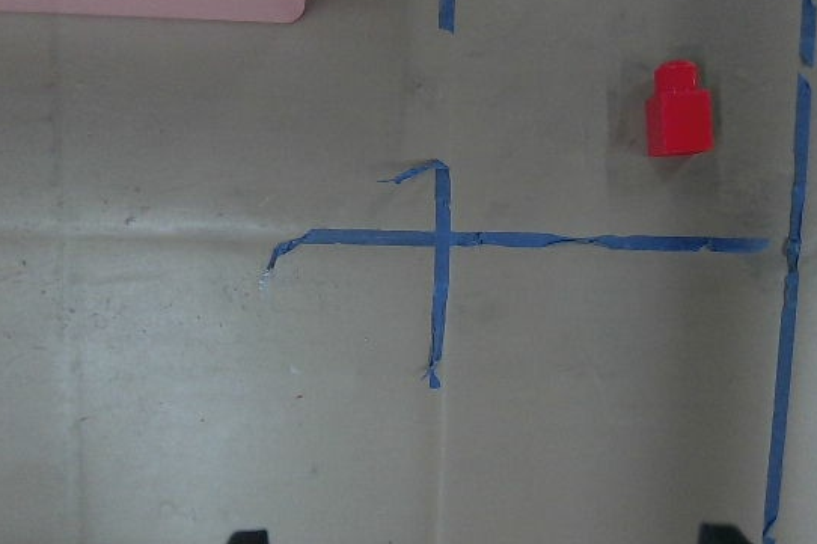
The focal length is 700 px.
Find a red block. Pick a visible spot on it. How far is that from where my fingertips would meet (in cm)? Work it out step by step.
Where the fingertips would meet: pixel (479, 543), depth ≈ 16.0 cm
Red block: pixel (677, 109), depth ≈ 43.4 cm
Forward = object depth − fingertip depth = 43.4 − 16.0 = 27.4 cm
Right of the fingertips ≈ 14.3 cm
Down from the fingertips ≈ -17.0 cm
Distance = √(forward² + right² + down²) = √(27.4² + 14.3² + (-17.0)²) = 35.3 cm
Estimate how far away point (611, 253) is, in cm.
47.4
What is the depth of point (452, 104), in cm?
46.1
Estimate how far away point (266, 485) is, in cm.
48.6
